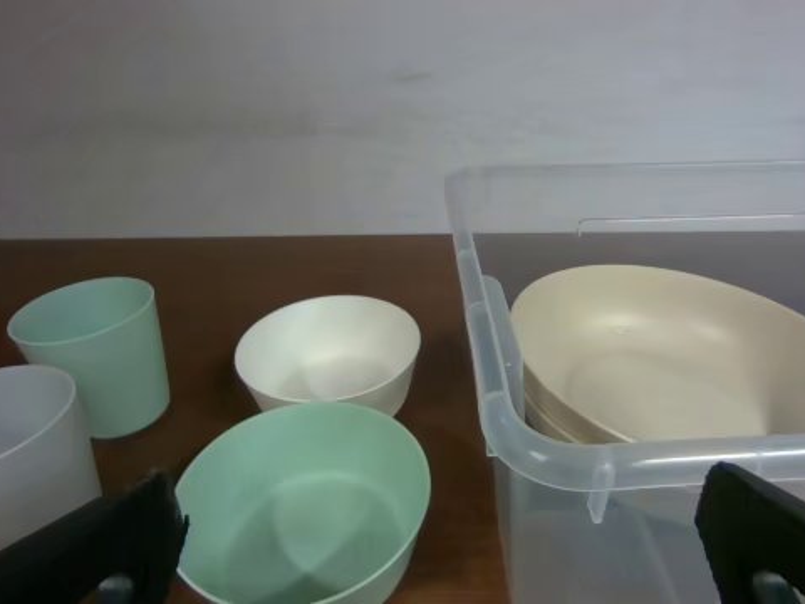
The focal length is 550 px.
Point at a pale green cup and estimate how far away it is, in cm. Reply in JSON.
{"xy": [84, 344], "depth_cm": 30.1}
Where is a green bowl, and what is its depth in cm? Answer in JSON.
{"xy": [304, 489], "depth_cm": 30.6}
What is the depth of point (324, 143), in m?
0.586
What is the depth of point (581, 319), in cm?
37.7
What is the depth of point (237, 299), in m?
0.504
